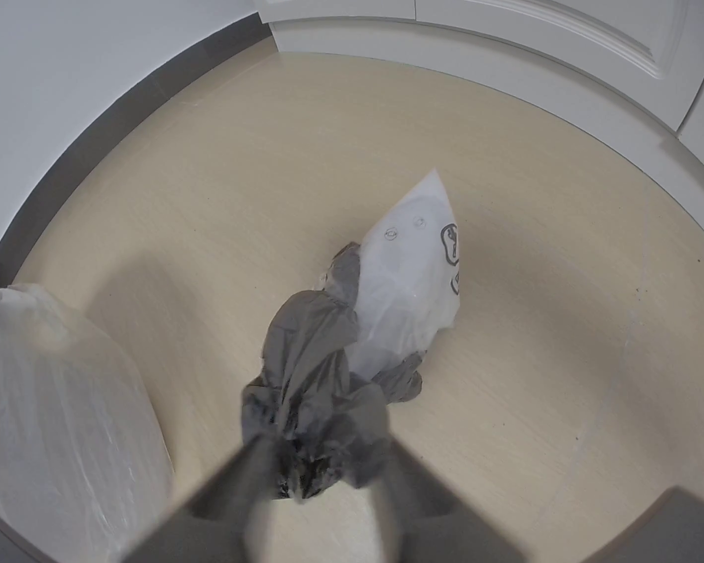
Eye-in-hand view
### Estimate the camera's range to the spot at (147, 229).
0.288 m.

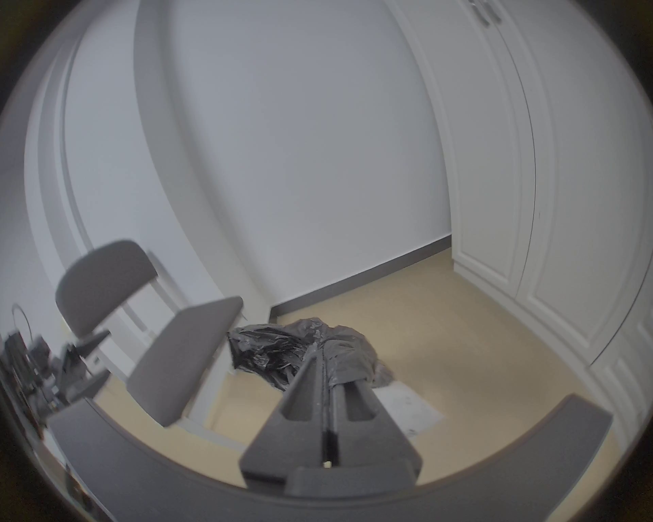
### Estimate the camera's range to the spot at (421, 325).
0.673 m.

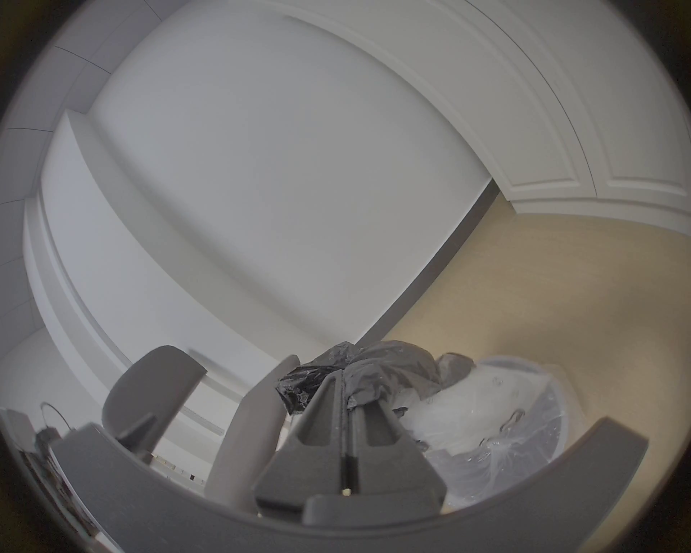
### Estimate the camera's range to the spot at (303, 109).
0.623 m.

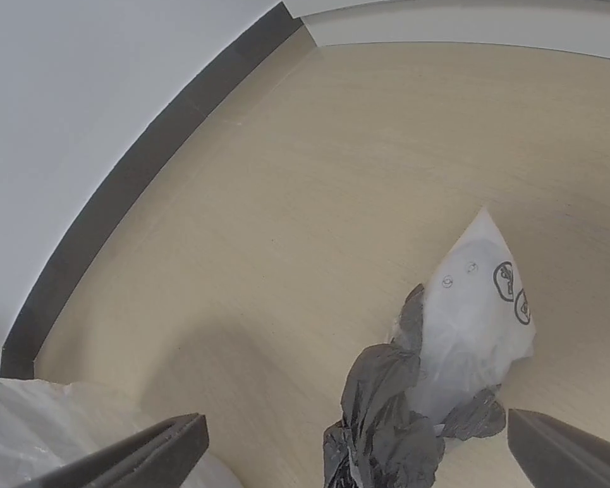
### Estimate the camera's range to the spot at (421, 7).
0.425 m.

